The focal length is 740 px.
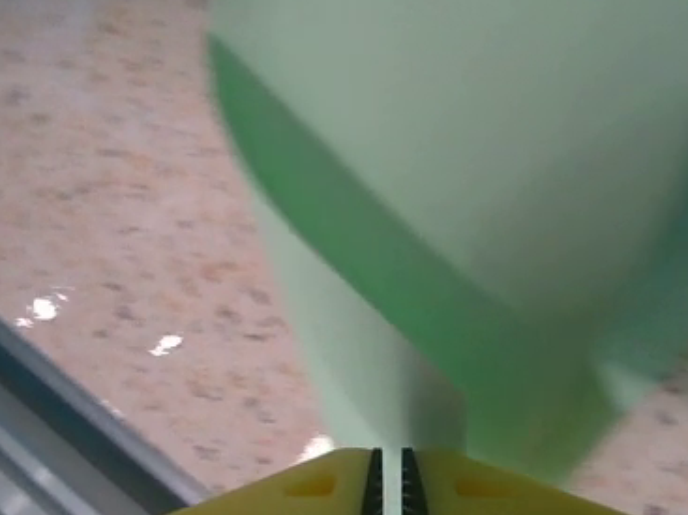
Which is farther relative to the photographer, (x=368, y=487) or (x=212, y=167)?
(x=212, y=167)

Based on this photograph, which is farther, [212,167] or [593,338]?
[212,167]

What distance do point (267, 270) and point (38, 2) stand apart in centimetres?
7.9

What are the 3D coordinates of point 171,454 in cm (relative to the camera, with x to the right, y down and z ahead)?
(-4.2, 4.8, 18.7)

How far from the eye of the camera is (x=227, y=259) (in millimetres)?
152

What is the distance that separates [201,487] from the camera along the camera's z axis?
0.187m

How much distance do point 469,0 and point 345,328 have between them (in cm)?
6.5

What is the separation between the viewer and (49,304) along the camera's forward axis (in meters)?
0.197

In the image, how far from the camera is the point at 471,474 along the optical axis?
0.081m

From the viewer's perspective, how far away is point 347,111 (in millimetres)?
123

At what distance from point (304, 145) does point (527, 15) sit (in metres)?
0.047

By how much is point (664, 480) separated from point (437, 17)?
3.11 inches

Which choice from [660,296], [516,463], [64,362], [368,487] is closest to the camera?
[368,487]

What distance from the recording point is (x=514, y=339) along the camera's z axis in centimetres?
11.9

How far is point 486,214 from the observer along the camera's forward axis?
11.5cm

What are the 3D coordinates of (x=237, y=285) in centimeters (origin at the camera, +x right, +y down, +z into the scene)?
(-2.2, 0.6, 15.3)

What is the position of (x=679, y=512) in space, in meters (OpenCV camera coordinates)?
(0.052, 0.039, 0.113)

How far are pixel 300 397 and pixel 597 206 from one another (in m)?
0.076

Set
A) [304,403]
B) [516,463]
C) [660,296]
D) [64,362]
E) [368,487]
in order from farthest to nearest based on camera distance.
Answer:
[64,362]
[304,403]
[516,463]
[660,296]
[368,487]

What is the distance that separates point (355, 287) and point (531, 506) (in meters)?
0.067

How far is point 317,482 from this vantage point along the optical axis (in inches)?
3.19

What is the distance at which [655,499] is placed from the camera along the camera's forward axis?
0.115 meters

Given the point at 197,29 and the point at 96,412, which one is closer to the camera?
the point at 197,29
